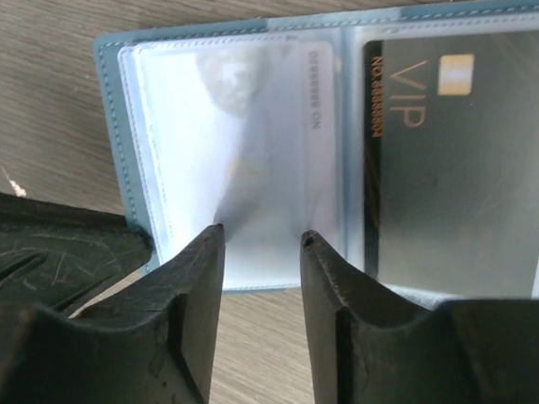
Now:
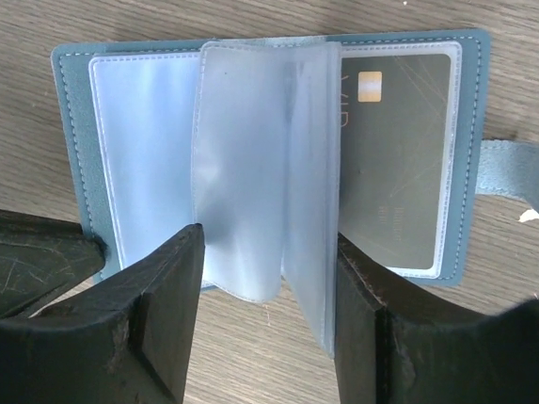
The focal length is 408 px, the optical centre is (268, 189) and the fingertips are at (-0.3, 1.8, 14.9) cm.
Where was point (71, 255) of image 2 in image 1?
[117, 248]
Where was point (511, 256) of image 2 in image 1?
out of view
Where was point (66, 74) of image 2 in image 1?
[107, 65]
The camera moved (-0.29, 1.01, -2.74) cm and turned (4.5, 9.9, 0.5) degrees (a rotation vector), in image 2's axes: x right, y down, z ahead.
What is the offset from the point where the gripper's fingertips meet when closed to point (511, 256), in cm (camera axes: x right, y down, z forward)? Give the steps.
Same point in image 1: out of view, so can't triangulate
Depth ≈ 16.9 cm
Right of the camera = (x - centre x) * depth / focal length = (511 - 268) * 16.9 / 408 = 10.1 cm
Down from the camera = (y - centre y) * depth / focal length = (256 - 189) * 16.9 / 408 = 2.8 cm
From the fingertips = (right, down, depth) - fingertips = (10.1, 2.8, 16.9) - (-0.3, 1.8, 14.9) = (10.4, 1.0, 2.0) cm
Between the fingers? no
